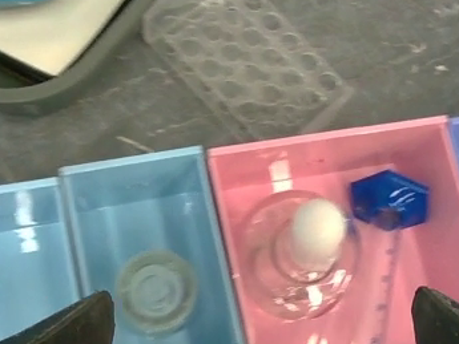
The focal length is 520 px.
Operator: Would someone who claims the pink bin seen at 439,251 lies right of the image centre be mistaken?
Robot: no
Operator: Which direction, left or right, would you tug the pink bin seen at 439,251 to get it farther from the middle of the image?
Robot: right
